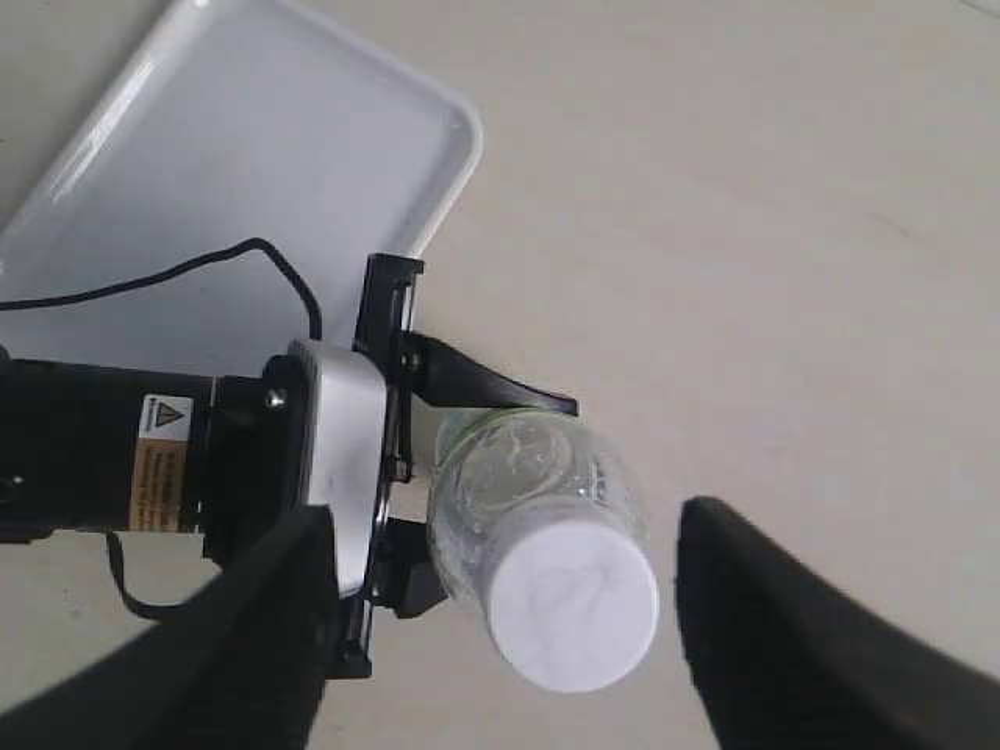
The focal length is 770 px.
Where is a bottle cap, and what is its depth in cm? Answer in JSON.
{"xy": [571, 597], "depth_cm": 17.1}
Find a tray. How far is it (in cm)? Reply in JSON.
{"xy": [252, 121], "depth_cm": 41.7}
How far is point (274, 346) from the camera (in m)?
0.402
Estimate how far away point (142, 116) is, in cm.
41.9
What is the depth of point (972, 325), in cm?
40.8
